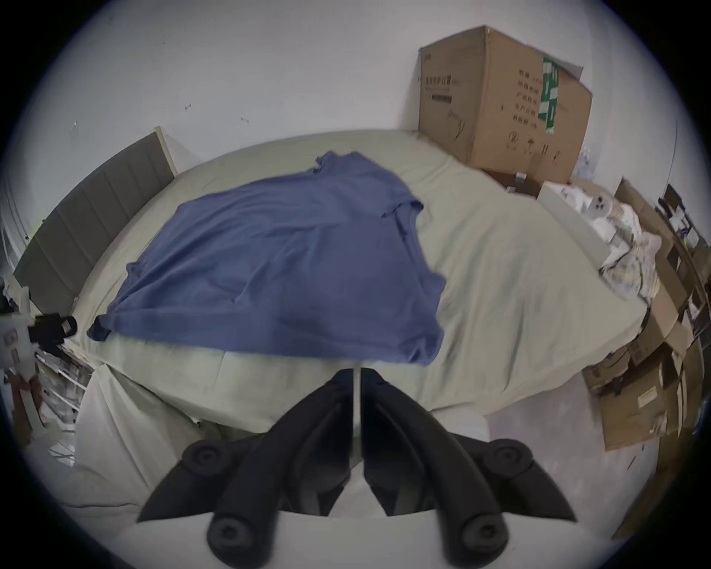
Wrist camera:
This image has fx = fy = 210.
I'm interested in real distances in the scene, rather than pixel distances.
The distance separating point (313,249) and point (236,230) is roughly 17.9 centimeters.
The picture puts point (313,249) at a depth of 29.9 centimeters.
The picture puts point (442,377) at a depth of 18.2 centimeters.
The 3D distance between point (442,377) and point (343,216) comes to 29.1 centimeters.
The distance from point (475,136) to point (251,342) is 74.3 centimeters.
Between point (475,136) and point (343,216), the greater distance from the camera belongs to point (475,136).
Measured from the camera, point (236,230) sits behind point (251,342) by 13.8 centimeters.
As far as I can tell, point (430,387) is 17.8 centimeters from the camera.
